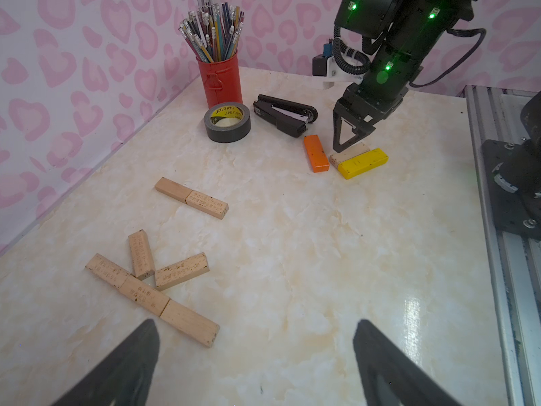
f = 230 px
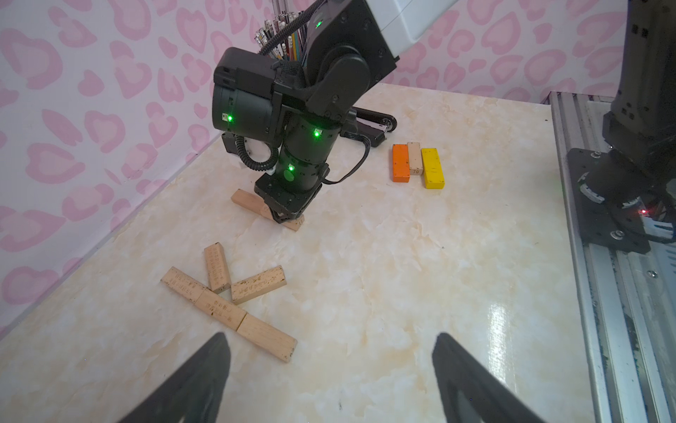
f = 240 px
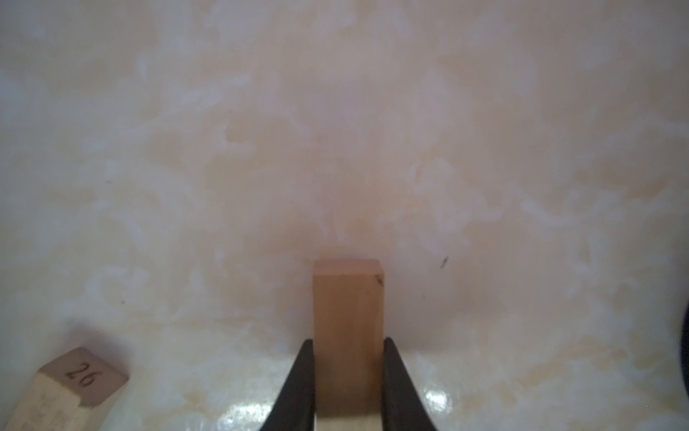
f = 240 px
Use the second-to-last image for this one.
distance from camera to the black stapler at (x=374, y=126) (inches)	19.8
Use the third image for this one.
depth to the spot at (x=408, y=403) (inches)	2.5
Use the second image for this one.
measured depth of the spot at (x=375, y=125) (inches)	19.8
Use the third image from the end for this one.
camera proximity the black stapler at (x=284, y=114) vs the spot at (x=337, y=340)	spot at (x=337, y=340)
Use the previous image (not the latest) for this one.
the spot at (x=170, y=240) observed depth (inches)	16.2
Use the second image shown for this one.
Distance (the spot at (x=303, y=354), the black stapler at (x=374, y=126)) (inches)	16.2
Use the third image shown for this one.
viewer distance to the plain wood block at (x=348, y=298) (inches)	3.2
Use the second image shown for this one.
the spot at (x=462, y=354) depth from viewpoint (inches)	3.1
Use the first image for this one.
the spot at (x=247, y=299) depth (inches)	12.3
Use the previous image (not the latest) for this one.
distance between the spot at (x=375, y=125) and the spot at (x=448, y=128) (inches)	6.4
